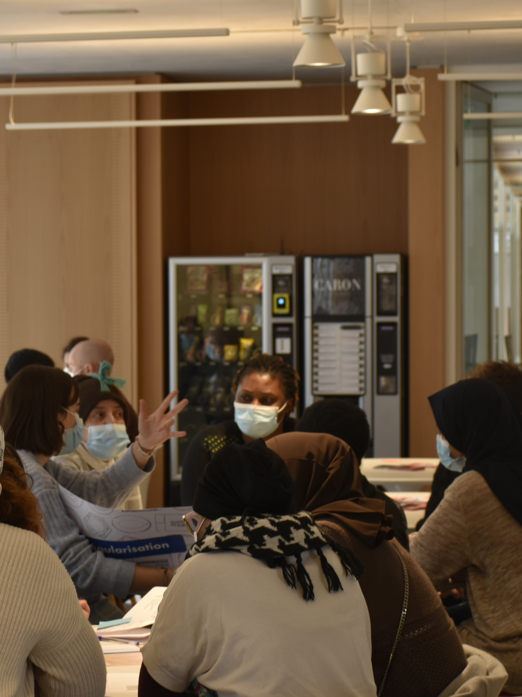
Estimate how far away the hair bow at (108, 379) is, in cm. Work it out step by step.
Endpoints: (101, 361), (123, 386)
Actual span ≈ 9.4 cm
Span in pixels = √((123 − 101)² + (386 − 361)²) = 33 px
Focal length ≈ 2340 px
Distance = focal length × actual span / span in pixels = 2340 × 9.4 / 33 = 666.5 cm
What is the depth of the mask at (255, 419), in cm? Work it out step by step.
Endpoints: (233, 407), (283, 407)
Actual span ≈ 14.1 cm
Span in pixels = 283 − 233 = 50 px
Distance = focal length × actual span / span in pixels = 2340 × 14.1 / 50 = 659.9 cm
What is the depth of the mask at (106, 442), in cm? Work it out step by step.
Endpoints: (83, 443), (130, 443)
Actual span ≈ 13.1 cm
Span in pixels = 130 − 83 = 47 px
Distance = focal length × actual span / span in pixels = 2340 × 13.1 / 47 = 652.2 cm
